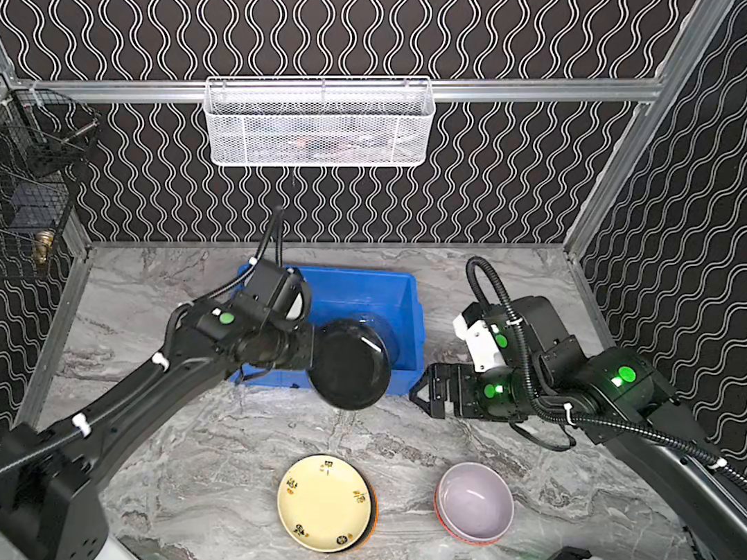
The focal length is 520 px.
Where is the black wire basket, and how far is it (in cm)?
(5, 213), 95.2 cm
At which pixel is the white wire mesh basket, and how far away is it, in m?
(314, 122), 0.616 m
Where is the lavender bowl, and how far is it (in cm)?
(474, 502), 83.1 cm
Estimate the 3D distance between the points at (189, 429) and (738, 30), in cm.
111.1
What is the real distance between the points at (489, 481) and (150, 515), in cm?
54.6
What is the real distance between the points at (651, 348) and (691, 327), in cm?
11.9
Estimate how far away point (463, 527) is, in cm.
76.9
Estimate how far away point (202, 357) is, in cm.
53.2
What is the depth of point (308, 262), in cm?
119.8
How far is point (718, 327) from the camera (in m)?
0.811
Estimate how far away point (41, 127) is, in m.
1.014
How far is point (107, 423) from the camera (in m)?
0.465
